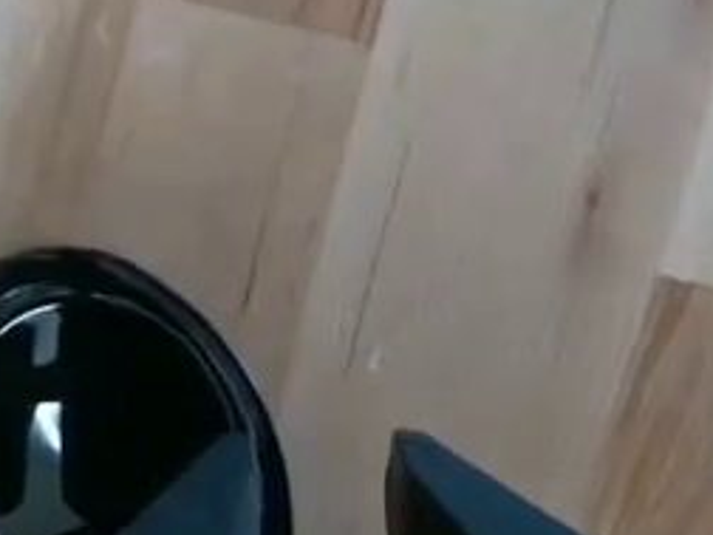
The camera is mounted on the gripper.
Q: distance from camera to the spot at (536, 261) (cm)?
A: ~12.6 cm.
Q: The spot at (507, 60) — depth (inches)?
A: ~4.8 in.
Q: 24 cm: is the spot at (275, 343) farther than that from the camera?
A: Nope.
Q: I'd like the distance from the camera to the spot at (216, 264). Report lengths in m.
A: ~0.119 m.
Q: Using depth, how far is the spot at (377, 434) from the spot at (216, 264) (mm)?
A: ~32 mm.
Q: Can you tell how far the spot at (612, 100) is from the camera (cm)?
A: ~12.5 cm.
